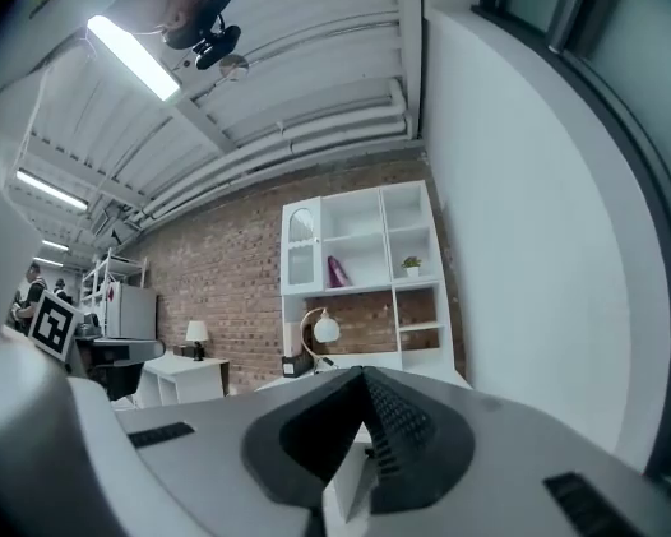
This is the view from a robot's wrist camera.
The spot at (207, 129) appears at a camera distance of 1.47 meters.
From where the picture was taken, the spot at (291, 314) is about 1.30 meters away.
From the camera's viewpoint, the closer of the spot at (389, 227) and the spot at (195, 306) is the spot at (389, 227).
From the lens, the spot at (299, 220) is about 1.35 meters away.
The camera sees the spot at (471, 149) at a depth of 0.69 meters.
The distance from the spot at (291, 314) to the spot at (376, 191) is 1.01 meters.
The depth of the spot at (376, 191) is 1.23 meters.
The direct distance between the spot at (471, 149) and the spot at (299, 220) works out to 1.12 meters.
